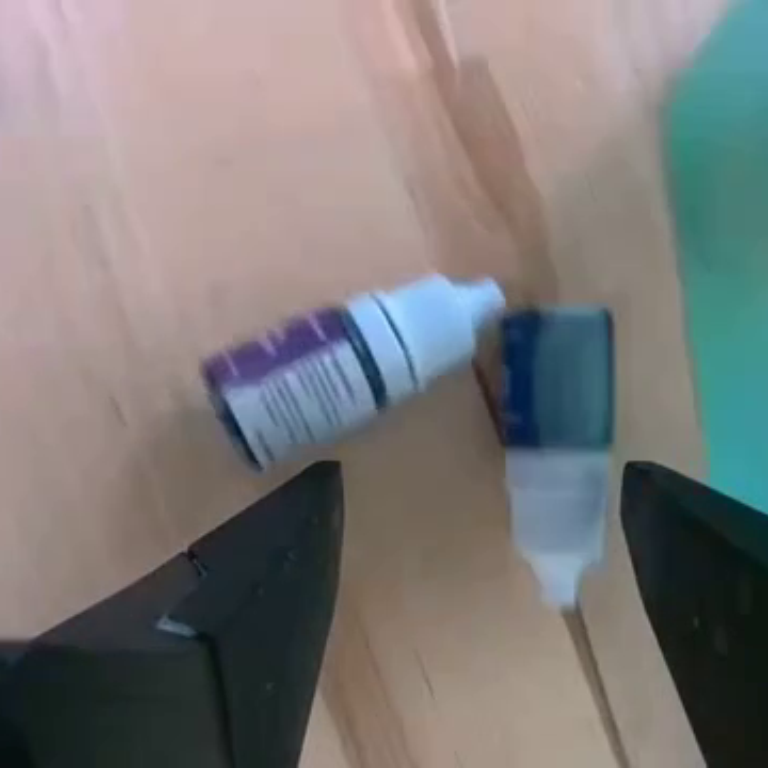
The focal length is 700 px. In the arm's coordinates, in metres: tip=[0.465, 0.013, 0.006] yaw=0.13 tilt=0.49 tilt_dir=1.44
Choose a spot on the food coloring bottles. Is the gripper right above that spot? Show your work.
Food coloring bottles: pixel (342, 368)
Where the gripper would land: (495, 499)
Error right in the picture ~ -0.026 m
Error up in the picture ~ 0.019 m
Picture right, in the arm's axes = (cos(yaw), sin(yaw)) = (cos(0.13), sin(0.13)) = (0.992, 0.130)
Picture up, in the arm's axes = (-sin(yaw), cos(yaw)) = (-0.130, 0.992)
Move = error right * picture right + error up * picture up = -0.026 * (0.992, 0.130) + 0.019 * (-0.130, 0.992) = (-0.028, 0.015) m
Target = tip + move = (0.465, 0.013) + (-0.028, 0.015) = (0.437, 0.028) m
Length of the move = sqrt((-0.028)**2 + 0.015**2) = 0.032 m
Lined up (within 0.02 m)? 0.032 >= 0.02, so no
